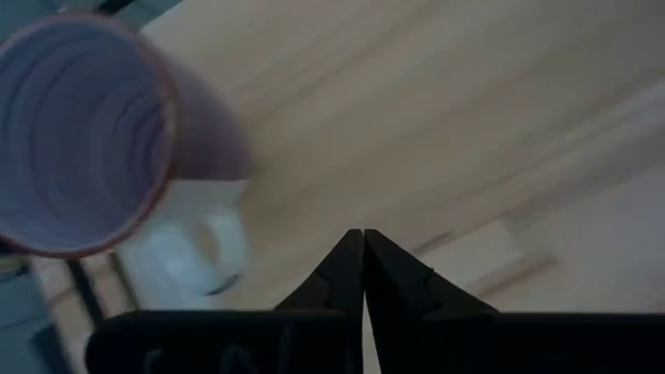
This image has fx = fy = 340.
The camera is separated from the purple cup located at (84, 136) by 6.1 inches.
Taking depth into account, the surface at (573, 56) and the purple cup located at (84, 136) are 12.0 inches apart.
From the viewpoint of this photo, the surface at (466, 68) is 7.7 inches away.
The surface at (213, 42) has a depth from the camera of 8.7 inches.
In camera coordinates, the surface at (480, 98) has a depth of 7.5 inches.
